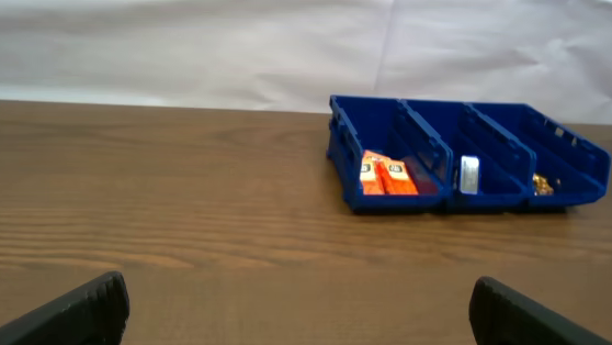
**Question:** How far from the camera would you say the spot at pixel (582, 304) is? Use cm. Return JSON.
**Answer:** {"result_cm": 32.4}

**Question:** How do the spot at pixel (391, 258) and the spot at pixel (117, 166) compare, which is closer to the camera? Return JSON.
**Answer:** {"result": "spot at pixel (391, 258)"}

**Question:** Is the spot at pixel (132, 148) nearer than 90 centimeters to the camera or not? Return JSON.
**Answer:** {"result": true}

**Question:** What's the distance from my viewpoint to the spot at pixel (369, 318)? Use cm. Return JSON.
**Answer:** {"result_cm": 28.5}

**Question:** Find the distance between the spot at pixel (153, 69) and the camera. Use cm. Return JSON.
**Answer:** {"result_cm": 54.5}

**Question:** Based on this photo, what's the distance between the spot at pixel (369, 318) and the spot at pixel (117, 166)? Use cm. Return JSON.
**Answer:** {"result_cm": 33.3}

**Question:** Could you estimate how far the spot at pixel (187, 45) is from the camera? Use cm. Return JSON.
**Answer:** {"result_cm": 53.1}

